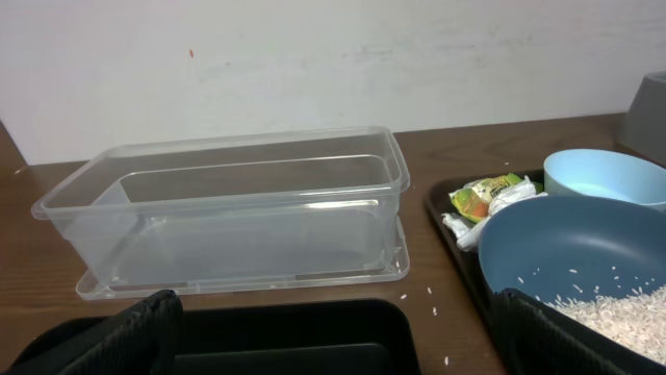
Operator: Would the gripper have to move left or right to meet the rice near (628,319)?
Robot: right
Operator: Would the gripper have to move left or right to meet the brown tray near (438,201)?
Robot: right
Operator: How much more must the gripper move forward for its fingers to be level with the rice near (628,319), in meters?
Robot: 0.115 m
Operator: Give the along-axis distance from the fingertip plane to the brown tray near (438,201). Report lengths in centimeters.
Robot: 29.1 cm
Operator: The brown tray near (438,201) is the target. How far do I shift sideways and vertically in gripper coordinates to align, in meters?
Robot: 0.125 m right; 0.123 m down
